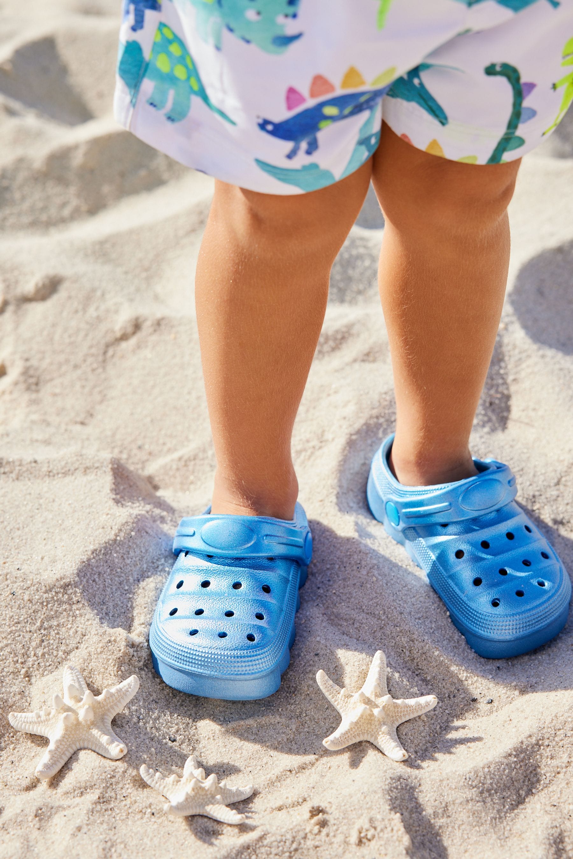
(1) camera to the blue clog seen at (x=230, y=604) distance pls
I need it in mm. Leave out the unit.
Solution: 584
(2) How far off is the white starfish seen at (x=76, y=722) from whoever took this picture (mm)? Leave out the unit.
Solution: 534
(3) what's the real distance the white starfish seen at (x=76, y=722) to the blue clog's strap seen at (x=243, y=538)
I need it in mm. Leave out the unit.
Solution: 139
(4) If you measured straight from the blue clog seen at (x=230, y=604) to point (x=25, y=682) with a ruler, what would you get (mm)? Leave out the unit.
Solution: 120
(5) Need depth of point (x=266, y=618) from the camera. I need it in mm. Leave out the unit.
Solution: 582
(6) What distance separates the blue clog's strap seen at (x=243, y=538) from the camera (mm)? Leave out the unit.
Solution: 600
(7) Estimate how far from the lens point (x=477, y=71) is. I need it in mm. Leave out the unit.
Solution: 468
